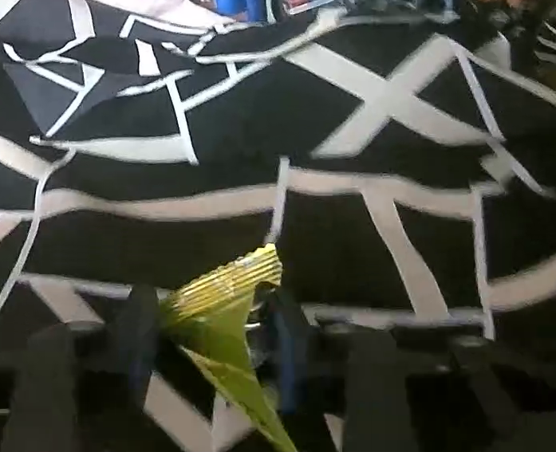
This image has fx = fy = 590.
How far does the camera sit from pixel [155, 205]? Give it in millimetres.
Pixel [155, 205] is at a depth of 206 millimeters.
How far does the camera sit from pixel [540, 84]? Give it in millimetres.
Pixel [540, 84] is at a depth of 183 millimeters.
How far does the camera sit from pixel [401, 126]? Give it in millimetres.
Pixel [401, 126] is at a depth of 197 millimeters.
How far does the camera sit from pixel [92, 206]? Give it in millimetres.
Pixel [92, 206] is at a depth of 206 millimeters.
How far does the camera sit from pixel [374, 447]? Give it in millimetres.
Pixel [374, 447] is at a depth of 66 millimeters.
How far does the camera sit from pixel [303, 219]? Give it in millimetres.
Pixel [303, 219] is at a depth of 201 millimeters.
Does the gap between the lens and pixel [546, 395] exceed 56 millimeters? (yes/no)
Yes
